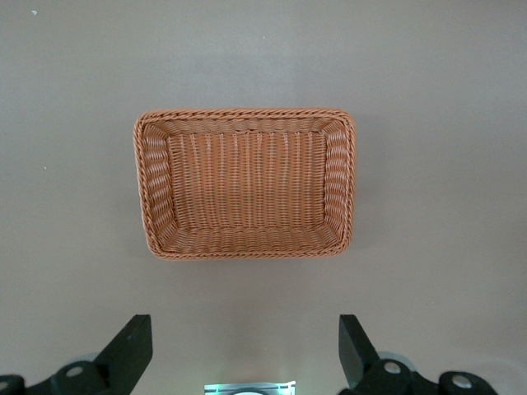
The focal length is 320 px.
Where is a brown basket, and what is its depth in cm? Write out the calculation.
Pixel: (240, 183)
Endpoints: (139, 185), (353, 181)
Span in pixels = sqrt((353 - 139)^2 + (185 - 181)^2) = 214 px
Physical span ≈ 34.3 cm
Depth = focal length * physical span / span in pixels = 320 * 34.3 / 214 = 51.3 cm
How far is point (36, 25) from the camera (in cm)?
49.7
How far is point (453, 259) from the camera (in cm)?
61.9
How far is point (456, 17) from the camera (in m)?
0.52
